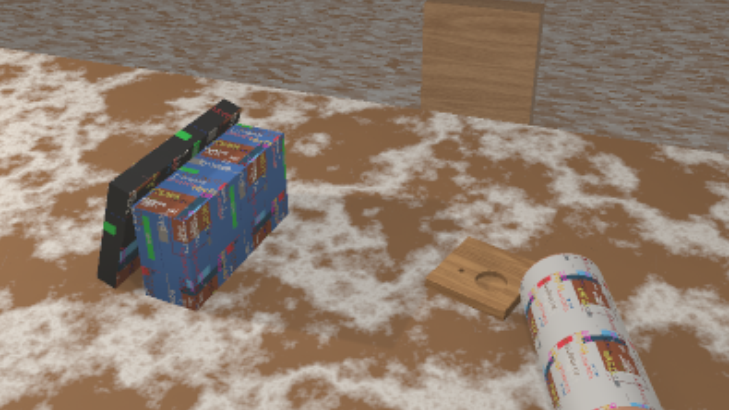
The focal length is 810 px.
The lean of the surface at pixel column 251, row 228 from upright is 0 deg.
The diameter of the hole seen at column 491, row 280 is 2.2 centimeters.
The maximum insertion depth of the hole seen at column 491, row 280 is 0.5 centimeters.
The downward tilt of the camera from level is 33 deg.
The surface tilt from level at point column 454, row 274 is 1 deg.
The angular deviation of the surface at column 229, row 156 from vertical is 90 deg.
